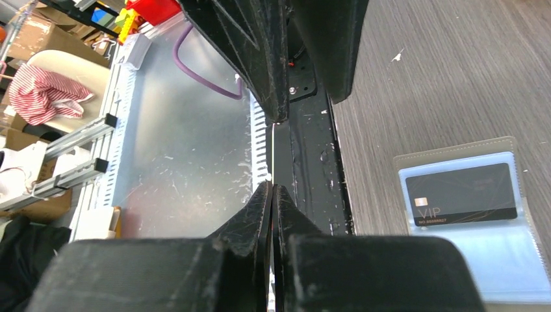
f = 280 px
What distance is the surface at (13, 228) from the camera at? Reply in plain English.
From the lens, the surface at (13, 228) is about 0.785 meters away.
Give me the direct distance from the surface at (141, 48) to the surface at (180, 225). Reply in plain English.
Going straight from the surface at (141, 48) to the surface at (180, 225) covers 0.497 meters.
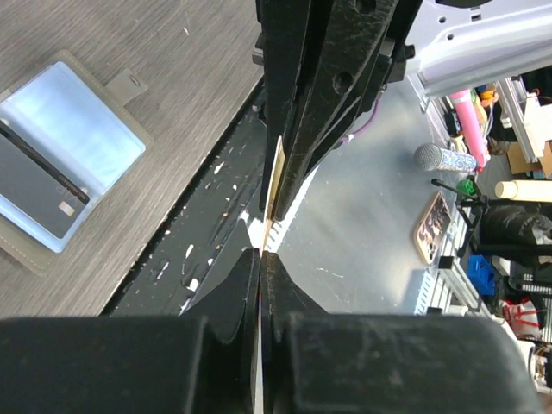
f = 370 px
What distance is the surface at (256, 316) from the camera at? Reply in plain English.
From the lens, the surface at (256, 316) is about 0.082 meters away.
Give me the direct distance from the surface at (435, 53) to the surface at (59, 83). Reply in plain English.
Going straight from the surface at (435, 53) to the surface at (59, 83) covers 0.354 meters.
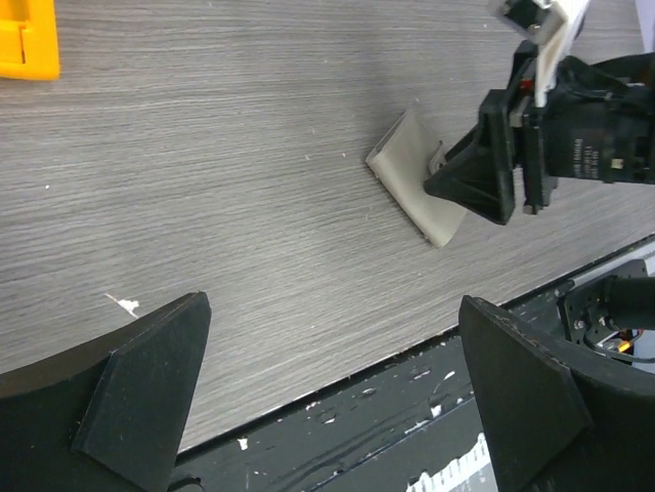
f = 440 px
What distance is the surface at (650, 201) from the camera at? Reply in plain English.
From the lens, the surface at (650, 201) is about 0.626 meters away.
Give me the direct distance from the surface at (0, 343) to the surface at (477, 190). Reply in plain English.
Going straight from the surface at (0, 343) to the surface at (477, 190) covers 0.324 meters.
